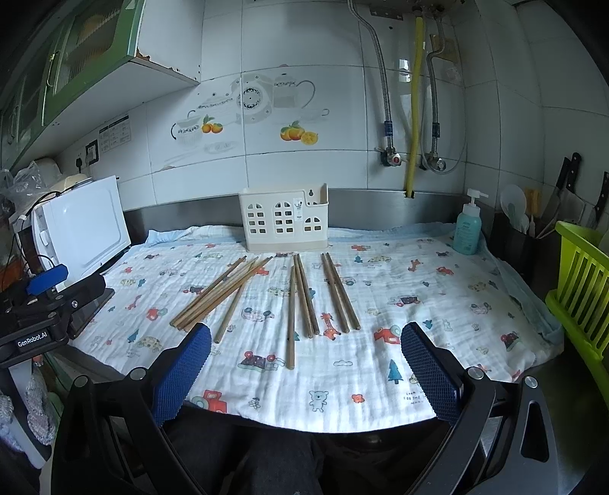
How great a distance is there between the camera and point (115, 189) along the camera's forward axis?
53.0 cm

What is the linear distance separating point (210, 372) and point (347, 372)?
16.3 cm

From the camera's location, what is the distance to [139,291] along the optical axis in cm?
40.1

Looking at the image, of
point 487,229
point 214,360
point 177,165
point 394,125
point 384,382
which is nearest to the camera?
point 384,382

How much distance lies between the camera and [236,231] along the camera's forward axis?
2.069 ft

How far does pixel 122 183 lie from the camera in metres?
0.610

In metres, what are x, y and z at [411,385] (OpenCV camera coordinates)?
(0.119, 0.140, 0.212)

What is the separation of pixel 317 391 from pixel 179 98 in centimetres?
77.0

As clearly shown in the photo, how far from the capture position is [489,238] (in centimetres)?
45.5

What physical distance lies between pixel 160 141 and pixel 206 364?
66.0cm

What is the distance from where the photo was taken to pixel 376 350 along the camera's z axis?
26.8 cm

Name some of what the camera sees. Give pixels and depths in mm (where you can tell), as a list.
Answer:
- teal soap bottle [468,229]: 458 mm
- holder [284,219]: 498 mm
- chopsticks [303,297]: 369 mm
- green rack [582,274]
- cloth [419,305]: 334 mm

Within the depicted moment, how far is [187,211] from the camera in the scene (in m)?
0.635

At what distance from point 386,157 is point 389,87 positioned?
0.209 meters

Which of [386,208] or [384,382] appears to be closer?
[384,382]

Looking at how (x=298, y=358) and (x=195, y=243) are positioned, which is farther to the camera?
(x=195, y=243)

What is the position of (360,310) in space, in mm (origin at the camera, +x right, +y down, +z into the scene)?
(85, 78, 342)

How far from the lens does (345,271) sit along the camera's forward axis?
1.460 feet
